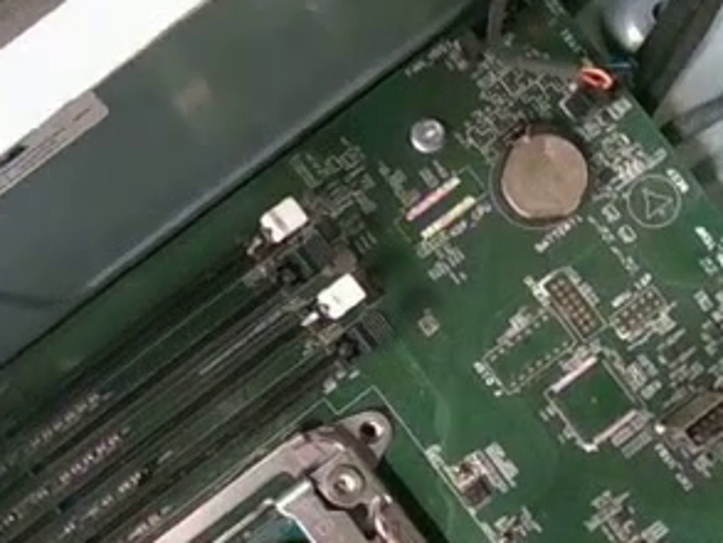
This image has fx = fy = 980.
In camera coordinates, the point at (361, 122) has a depth of 23.1cm.
The camera is separated from the point at (339, 255) by 22.7cm.
Of the point at (124, 102) and the point at (373, 223), the shallower in depth is the point at (124, 102).
The z-distance from the camera to the point at (697, 475) is 23.2cm.
